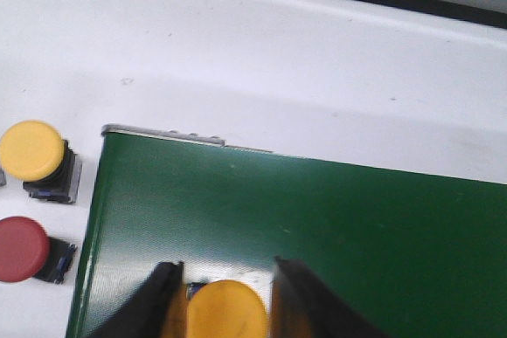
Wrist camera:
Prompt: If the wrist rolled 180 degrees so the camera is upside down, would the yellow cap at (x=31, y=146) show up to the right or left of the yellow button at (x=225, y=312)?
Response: right

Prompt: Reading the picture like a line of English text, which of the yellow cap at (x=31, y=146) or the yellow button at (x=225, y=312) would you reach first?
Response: the yellow cap

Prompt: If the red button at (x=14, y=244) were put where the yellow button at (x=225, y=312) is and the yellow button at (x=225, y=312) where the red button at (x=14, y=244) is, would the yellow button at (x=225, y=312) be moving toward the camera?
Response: no

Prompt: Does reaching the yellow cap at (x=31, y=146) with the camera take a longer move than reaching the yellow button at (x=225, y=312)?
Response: yes

